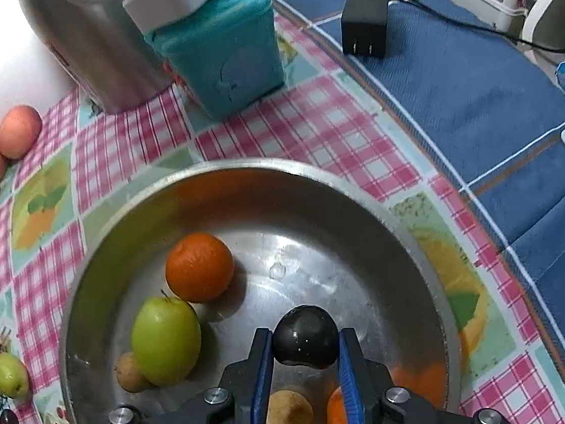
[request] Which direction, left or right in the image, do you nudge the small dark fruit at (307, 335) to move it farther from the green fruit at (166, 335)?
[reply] right
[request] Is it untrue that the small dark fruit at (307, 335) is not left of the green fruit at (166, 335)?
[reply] no
